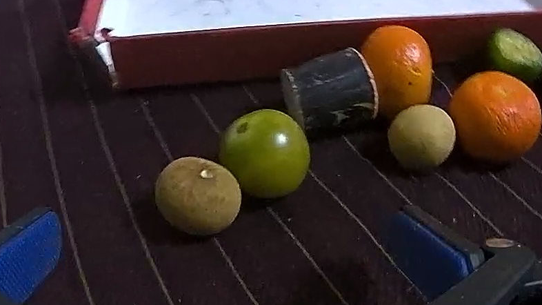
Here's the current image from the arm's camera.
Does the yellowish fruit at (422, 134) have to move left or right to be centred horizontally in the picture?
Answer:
Left
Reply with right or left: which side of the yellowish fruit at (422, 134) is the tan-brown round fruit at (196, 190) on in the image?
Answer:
Left
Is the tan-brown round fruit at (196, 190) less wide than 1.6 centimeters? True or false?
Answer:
False
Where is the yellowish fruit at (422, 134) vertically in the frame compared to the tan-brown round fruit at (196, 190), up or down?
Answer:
Up
